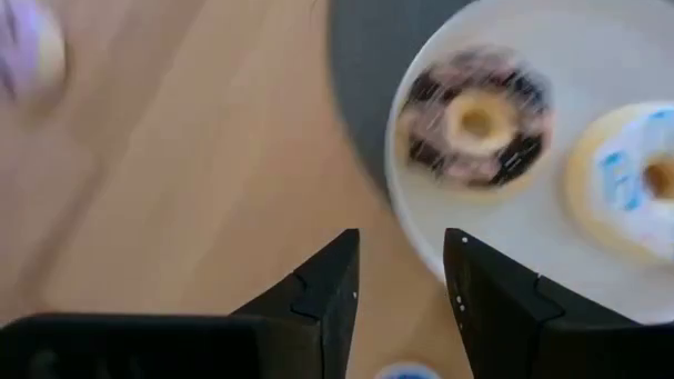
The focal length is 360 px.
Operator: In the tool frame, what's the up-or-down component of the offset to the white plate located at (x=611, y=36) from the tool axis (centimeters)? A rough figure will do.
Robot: up 6 cm
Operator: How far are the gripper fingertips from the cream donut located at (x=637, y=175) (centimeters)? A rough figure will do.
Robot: about 16 cm
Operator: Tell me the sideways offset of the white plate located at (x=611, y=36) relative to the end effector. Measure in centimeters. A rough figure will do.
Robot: right 14 cm
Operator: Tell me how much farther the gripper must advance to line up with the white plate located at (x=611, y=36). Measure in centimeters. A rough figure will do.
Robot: about 13 cm
